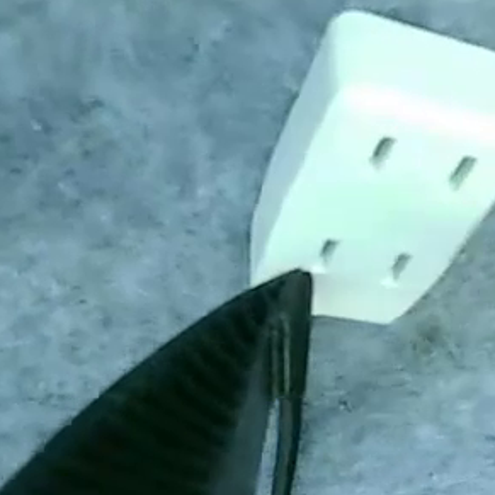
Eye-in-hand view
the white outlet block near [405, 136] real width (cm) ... 3.3
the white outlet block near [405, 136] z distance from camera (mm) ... 104
